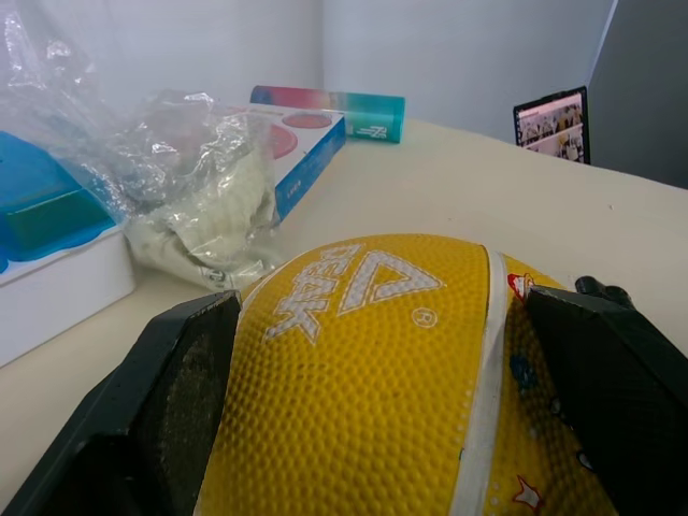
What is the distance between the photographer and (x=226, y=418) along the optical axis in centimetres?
8.6

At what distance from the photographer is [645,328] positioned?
6.8 centimetres

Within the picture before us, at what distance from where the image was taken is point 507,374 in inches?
3.30

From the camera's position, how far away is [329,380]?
0.08 meters

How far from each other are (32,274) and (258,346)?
10.25 inches

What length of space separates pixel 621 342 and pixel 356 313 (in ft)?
0.16

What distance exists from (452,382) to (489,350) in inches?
0.47

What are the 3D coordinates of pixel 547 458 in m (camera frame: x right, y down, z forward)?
(0.036, 0.036, 0.075)

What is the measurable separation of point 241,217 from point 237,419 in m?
0.27

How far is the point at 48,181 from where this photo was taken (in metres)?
0.30

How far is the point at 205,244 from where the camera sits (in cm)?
32.3

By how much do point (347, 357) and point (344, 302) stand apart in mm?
14

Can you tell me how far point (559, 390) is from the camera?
0.08 meters

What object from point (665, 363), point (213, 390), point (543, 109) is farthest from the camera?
point (543, 109)

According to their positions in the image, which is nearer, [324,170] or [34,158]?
[34,158]

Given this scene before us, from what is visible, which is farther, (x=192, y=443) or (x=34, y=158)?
(x=34, y=158)

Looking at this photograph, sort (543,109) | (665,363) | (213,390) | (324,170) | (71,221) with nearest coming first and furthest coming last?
(665,363)
(213,390)
(71,221)
(324,170)
(543,109)

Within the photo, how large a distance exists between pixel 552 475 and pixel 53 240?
0.32 metres

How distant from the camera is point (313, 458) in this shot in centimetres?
7.3

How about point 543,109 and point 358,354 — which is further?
point 543,109

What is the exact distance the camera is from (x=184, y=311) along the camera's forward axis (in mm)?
85

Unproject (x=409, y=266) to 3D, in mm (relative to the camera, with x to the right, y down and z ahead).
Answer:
(16, 2, 104)

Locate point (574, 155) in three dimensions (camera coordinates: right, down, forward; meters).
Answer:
(0.558, -0.246, 1.023)
